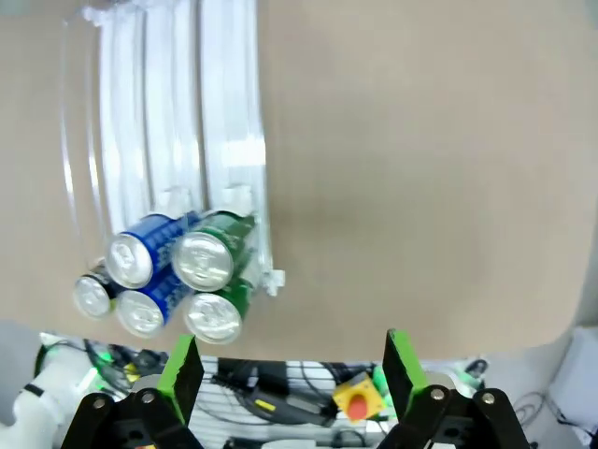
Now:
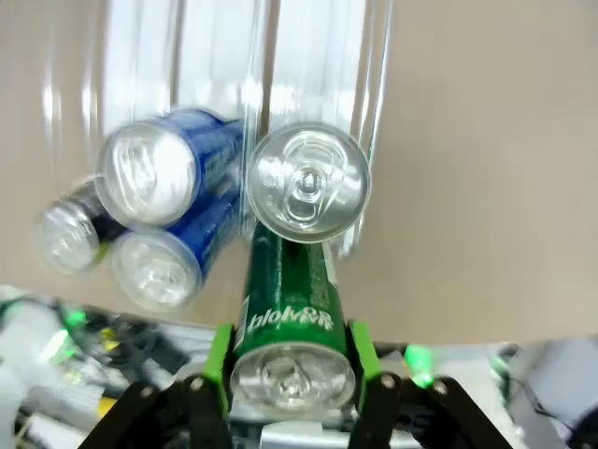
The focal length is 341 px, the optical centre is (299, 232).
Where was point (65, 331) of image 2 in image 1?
[95, 369]
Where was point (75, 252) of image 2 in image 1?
[96, 303]
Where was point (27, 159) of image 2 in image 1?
[59, 240]
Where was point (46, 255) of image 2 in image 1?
[79, 306]
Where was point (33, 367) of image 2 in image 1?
[69, 398]
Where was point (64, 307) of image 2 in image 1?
[93, 349]
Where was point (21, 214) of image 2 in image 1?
[57, 278]
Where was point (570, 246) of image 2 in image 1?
[485, 271]
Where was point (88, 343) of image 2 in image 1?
[114, 378]
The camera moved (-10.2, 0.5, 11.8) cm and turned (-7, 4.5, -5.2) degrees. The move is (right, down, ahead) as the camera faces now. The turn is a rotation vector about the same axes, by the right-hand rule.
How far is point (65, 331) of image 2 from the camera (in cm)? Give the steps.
Match in image 1: (95, 369)
Lens distortion: too large to triangulate
Depth ≈ 52.2 cm
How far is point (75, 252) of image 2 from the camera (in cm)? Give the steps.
Match in image 1: (96, 303)
Lens distortion: too large to triangulate
Depth ≈ 17.7 cm
